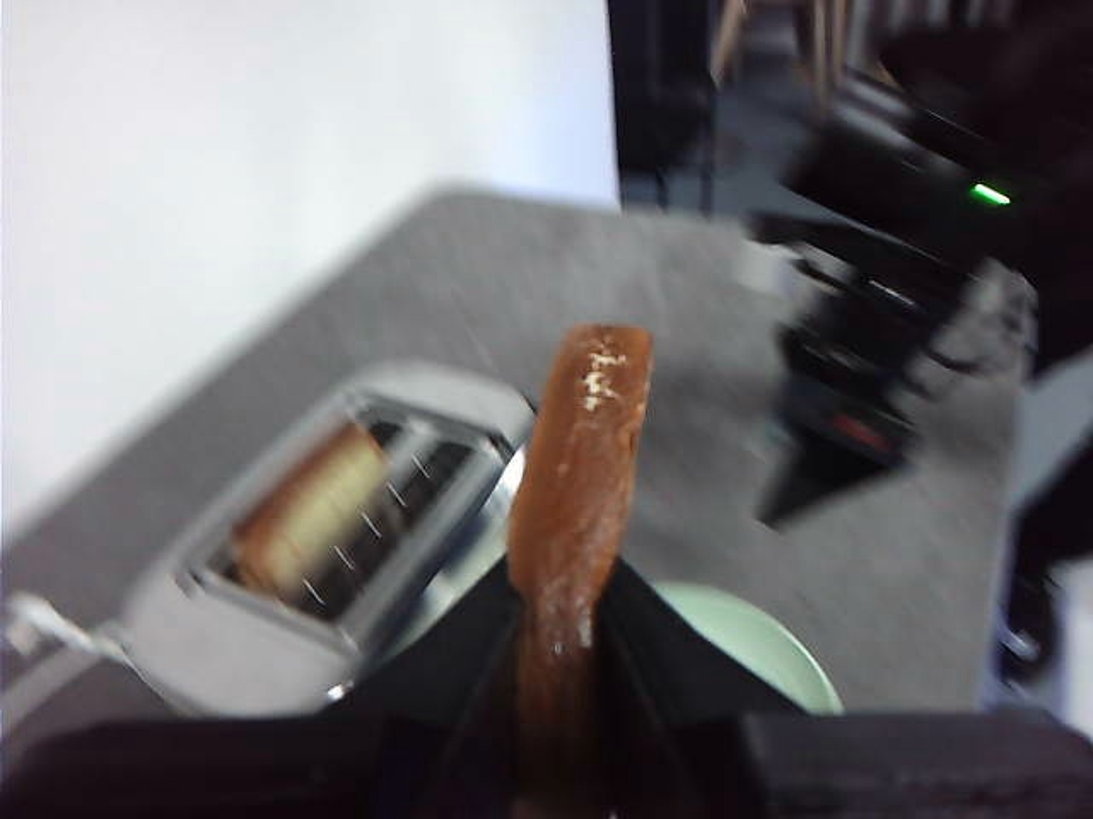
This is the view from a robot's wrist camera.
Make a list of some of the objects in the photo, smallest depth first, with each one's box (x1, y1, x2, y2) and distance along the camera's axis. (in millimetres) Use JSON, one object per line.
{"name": "bread slice", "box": [507, 324, 652, 812], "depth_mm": 107}
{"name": "bread slice", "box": [232, 423, 388, 601], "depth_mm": 403}
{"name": "silver toaster", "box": [120, 362, 533, 715], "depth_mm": 475}
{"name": "light green plate", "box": [652, 582, 842, 713], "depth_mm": 554}

